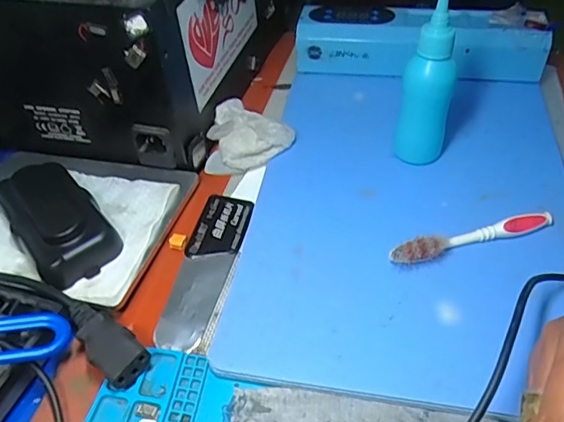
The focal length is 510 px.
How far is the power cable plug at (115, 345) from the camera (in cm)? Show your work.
Edges: (72, 304), (138, 377)
Real span across the line of sight: about 5.3 cm
Span in the image = sqrt((138 - 72)^2 + (377 - 304)^2) = 98 px
Distance from the camera = focal length * real span / span in the image = 510 * 5.3 / 98 = 27.6 cm
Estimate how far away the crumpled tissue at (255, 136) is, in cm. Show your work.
Edges: (206, 136), (296, 136)
Real span across the line of sight: about 6.7 cm
Span in the image = 296 - 206 = 90 px
Distance from the camera = focal length * real span / span in the image = 510 * 6.7 / 90 = 38.0 cm
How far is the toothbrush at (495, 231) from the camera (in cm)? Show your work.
Edges: (388, 257), (552, 216)
Real span across the line of sight: about 10.3 cm
Span in the image = sqrt((552 - 388)^2 + (257 - 216)^2) = 169 px
Distance from the camera = focal length * real span / span in the image = 510 * 10.3 / 169 = 31.1 cm
